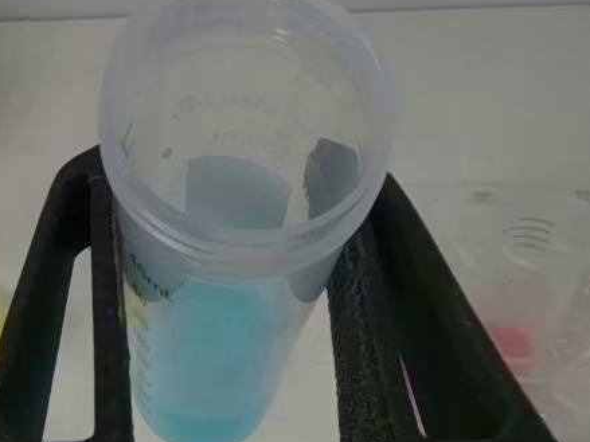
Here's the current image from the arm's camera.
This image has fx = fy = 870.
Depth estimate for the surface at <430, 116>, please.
about 0.471m
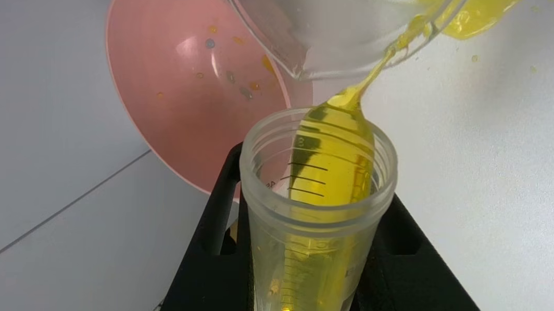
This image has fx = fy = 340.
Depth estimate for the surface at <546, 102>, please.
about 0.177m
